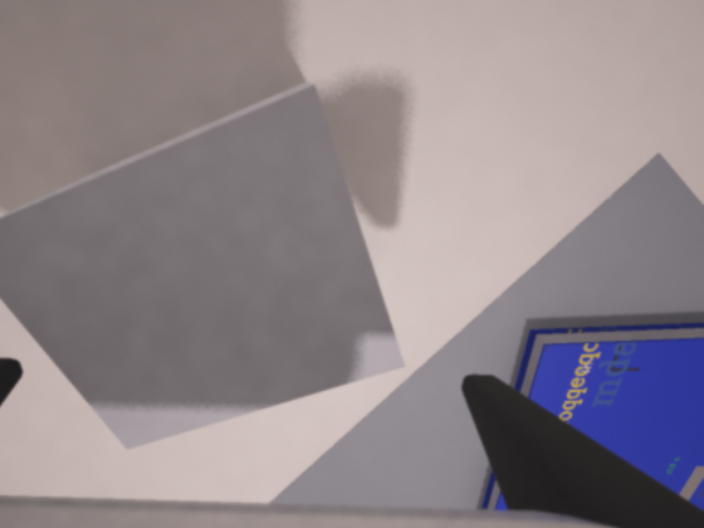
point (561, 210) left or right of hand: right
axial distance tip to point (605, 117) (inches): 1.8
point (347, 489) approach depth from the gripper tips (inches): 1.8
